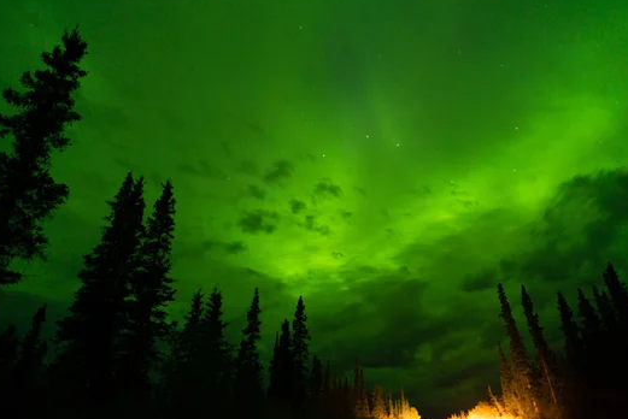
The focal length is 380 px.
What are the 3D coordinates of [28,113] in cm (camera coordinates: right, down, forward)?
(-1257, -423, 1736)

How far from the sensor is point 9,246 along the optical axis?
633 inches

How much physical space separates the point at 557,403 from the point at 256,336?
3787cm

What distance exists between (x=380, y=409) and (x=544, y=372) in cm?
2462

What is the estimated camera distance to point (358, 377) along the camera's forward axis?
6418 cm

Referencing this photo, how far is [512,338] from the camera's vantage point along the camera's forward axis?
64863mm

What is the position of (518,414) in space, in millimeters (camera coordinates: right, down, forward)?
(24360, 24400, 44399)

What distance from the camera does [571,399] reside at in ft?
97.8

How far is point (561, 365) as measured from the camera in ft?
199

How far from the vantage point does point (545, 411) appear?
36058mm

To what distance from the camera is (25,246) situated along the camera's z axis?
1633cm

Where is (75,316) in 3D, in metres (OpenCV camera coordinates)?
(-14.29, 6.39, 23.63)

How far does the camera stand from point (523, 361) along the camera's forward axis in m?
62.3

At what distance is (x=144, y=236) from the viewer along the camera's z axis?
26477 millimetres

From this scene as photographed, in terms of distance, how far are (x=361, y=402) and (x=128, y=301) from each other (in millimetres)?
34038

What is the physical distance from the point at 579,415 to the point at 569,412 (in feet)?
2.96

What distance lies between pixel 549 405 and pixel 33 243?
44.7m
